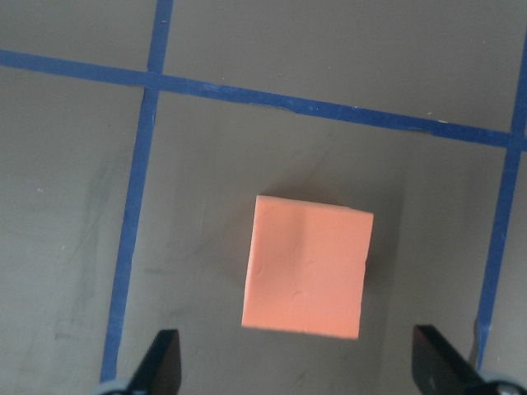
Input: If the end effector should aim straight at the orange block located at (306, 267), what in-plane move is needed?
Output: Shift 8 millimeters to the right and 22 millimeters up.
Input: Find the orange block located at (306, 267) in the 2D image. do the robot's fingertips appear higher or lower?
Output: The robot's fingertips are lower in the 2D image.
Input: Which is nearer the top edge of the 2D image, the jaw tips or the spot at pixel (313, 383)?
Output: The jaw tips are nearer the top of the 2D image than the spot at pixel (313, 383).
